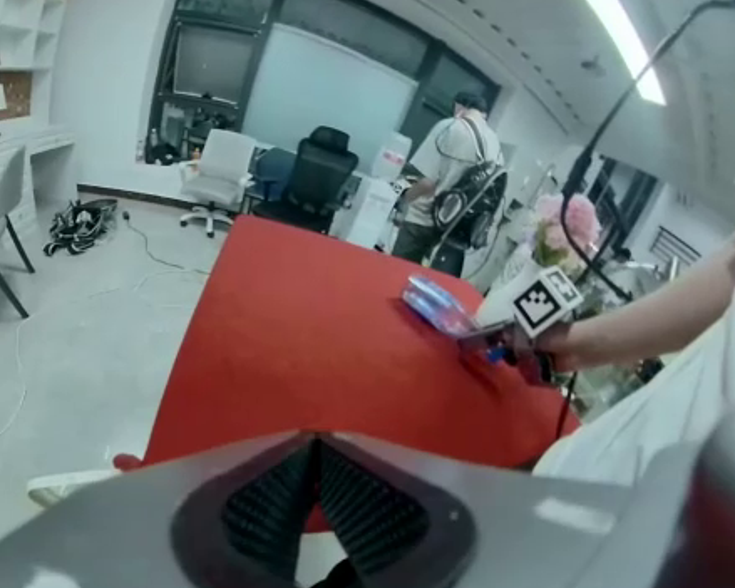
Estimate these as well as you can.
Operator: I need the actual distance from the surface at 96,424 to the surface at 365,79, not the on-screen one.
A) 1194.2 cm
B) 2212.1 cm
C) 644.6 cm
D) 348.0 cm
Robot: D
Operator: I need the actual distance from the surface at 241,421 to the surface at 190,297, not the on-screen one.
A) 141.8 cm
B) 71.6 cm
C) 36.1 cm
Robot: A
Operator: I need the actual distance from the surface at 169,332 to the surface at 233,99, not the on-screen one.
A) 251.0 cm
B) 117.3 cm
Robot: A
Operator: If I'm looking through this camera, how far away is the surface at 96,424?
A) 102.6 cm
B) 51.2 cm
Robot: B
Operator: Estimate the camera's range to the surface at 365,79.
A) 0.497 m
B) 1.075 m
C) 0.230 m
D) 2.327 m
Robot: D
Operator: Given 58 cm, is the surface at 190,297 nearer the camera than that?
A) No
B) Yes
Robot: A
